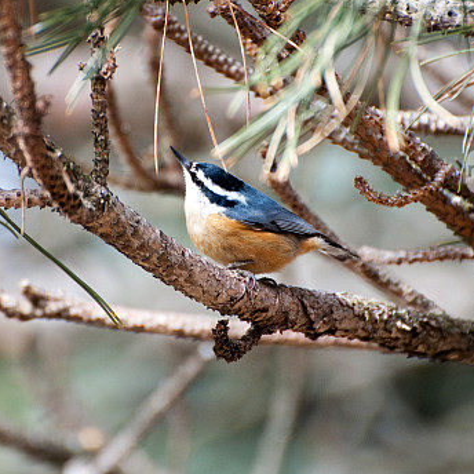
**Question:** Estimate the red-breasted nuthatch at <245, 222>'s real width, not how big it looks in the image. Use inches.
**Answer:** 1.6 in

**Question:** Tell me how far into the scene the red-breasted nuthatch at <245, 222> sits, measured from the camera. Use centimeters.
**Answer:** 56.9 cm

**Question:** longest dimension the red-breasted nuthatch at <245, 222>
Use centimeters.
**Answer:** 10.5 cm

